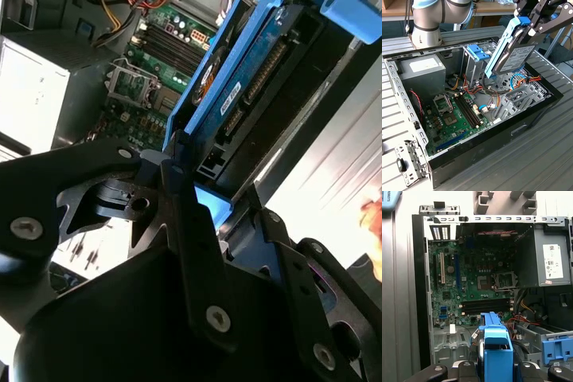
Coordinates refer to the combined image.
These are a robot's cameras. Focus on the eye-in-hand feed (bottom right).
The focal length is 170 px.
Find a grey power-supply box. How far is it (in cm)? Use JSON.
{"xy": [551, 258], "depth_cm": 38.0}
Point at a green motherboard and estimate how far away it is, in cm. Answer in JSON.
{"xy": [470, 280], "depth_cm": 49.0}
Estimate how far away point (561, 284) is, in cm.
38.1
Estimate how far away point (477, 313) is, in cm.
48.6
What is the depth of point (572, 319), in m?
0.391
